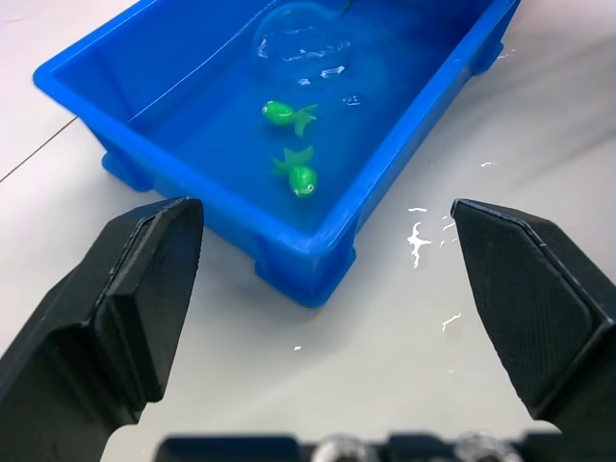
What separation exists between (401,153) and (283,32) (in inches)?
6.94

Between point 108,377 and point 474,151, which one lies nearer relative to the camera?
point 108,377

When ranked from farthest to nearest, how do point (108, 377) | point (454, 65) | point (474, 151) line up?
1. point (474, 151)
2. point (454, 65)
3. point (108, 377)

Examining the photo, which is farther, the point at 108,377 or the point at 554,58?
the point at 554,58

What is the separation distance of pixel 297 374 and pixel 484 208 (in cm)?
14.5

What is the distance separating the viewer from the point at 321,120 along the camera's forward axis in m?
0.255

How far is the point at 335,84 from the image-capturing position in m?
0.271

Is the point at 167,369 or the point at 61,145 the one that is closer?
the point at 167,369

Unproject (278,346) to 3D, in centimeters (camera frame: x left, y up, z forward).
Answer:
(1.4, -6.3, 20.5)

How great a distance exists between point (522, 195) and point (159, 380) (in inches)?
9.92

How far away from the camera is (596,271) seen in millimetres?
62

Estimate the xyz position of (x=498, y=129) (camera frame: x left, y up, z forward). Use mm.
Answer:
(-141, 72, 271)

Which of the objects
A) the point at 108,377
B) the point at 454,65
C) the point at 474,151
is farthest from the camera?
the point at 474,151

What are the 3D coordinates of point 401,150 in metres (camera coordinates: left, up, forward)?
(-0.046, 0.037, 0.177)

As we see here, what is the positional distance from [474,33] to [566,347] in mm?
210

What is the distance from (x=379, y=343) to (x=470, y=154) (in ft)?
0.483

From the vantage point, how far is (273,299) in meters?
0.217

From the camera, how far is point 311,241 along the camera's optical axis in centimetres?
15.3

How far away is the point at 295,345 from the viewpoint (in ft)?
0.672

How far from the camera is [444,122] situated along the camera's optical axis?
274mm

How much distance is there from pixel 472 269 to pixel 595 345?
3.5cm

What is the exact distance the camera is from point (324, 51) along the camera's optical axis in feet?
0.940

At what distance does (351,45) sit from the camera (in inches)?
11.36
